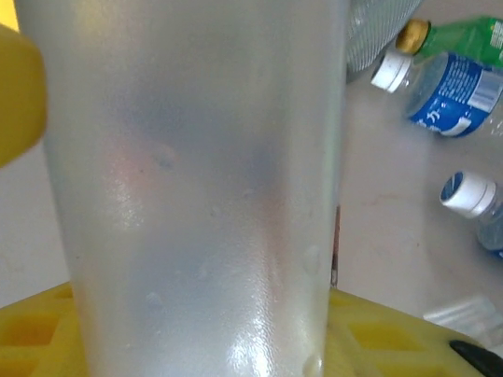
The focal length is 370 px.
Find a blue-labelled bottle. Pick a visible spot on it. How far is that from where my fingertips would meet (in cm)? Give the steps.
Where the fingertips would meet: pixel (207, 299), depth ~ 9.4 cm
Blue-labelled bottle: pixel (452, 90), depth ~ 28.6 cm
Forward = object depth - fingertip depth = 28.6 - 9.4 = 19.2 cm
Right of the fingertips ~ 19.5 cm
Down from the fingertips ~ -9.4 cm
Straight-line distance = sqrt(forward**2 + right**2 + down**2) = sqrt(19.2**2 + 19.5**2 + (-9.4)**2) = 28.9 cm
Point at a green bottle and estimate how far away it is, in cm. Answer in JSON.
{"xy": [475, 37], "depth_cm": 32.0}
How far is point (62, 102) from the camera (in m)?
0.049
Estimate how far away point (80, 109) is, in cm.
4.9
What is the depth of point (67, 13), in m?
0.046
